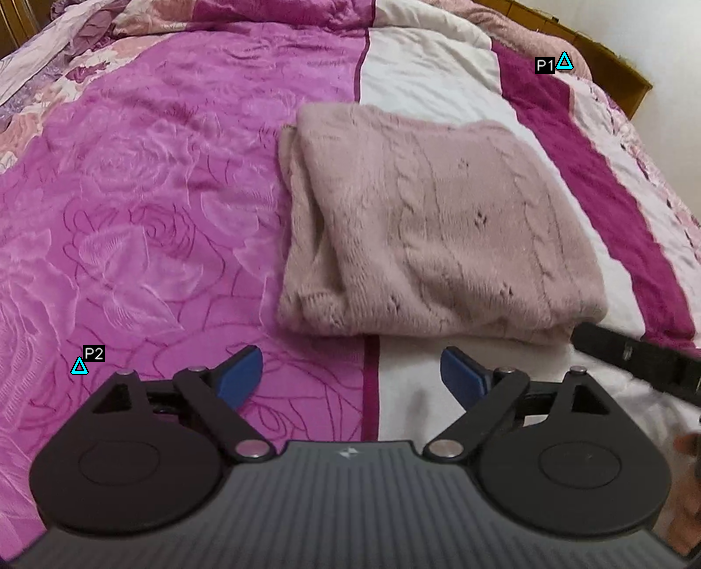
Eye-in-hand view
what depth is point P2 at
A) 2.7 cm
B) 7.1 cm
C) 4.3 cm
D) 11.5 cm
D) 11.5 cm
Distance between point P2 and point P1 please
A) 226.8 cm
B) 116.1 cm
B) 116.1 cm
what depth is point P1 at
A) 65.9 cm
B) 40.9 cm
A) 65.9 cm
